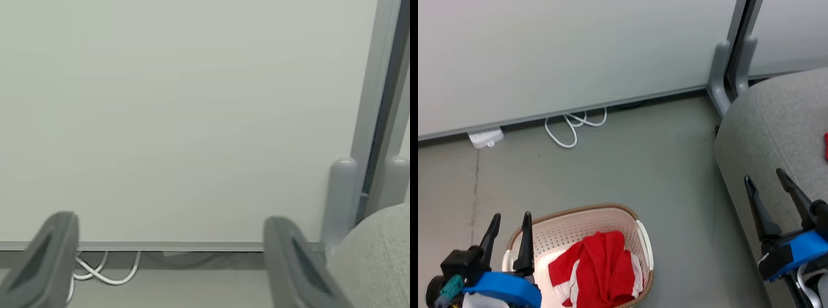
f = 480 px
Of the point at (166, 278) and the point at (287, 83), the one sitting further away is the point at (166, 278).
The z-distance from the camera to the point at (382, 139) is 729 millimetres.
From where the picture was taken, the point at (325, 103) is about 687 millimetres away.
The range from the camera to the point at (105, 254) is 874 millimetres.
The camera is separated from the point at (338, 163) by 729 millimetres.
